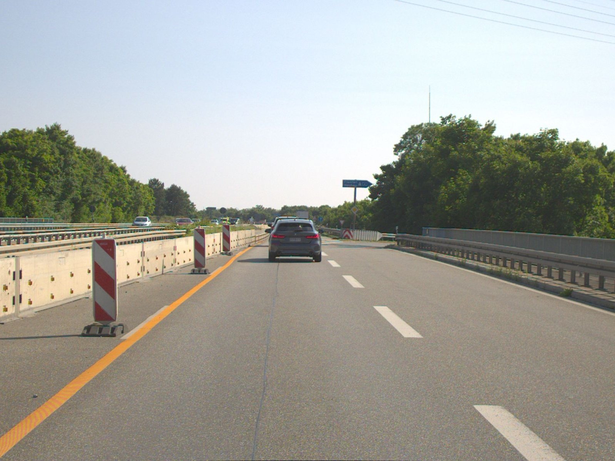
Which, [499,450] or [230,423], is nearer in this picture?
[499,450]

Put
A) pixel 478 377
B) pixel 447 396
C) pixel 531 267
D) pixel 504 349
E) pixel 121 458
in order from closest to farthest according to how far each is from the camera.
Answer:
pixel 121 458, pixel 447 396, pixel 478 377, pixel 504 349, pixel 531 267

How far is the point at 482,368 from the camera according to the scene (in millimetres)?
13496

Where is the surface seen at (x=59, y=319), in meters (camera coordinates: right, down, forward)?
(-3.49, 1.25, 18.49)

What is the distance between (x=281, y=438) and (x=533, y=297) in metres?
17.8

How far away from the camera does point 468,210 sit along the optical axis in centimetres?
7522

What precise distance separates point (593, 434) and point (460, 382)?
294 centimetres

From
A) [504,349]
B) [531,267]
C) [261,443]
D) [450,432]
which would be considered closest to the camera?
[261,443]

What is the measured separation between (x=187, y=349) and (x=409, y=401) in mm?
4278

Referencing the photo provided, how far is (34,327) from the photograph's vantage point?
56.5 feet

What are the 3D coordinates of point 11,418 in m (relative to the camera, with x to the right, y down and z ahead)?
(-2.17, 1.37, 9.64)

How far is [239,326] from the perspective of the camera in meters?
17.9

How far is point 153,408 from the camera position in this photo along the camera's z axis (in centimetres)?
1022

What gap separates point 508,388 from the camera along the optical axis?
1179 cm

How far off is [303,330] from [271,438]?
8.55 m

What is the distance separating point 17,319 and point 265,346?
14.8 ft

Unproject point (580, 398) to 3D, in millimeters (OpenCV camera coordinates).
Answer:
(2350, 1440, 11372)

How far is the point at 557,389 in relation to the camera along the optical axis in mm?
11884

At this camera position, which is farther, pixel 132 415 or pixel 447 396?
pixel 447 396

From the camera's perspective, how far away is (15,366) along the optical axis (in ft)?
42.2

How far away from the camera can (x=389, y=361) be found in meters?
13.8

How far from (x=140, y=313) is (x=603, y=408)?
10365mm
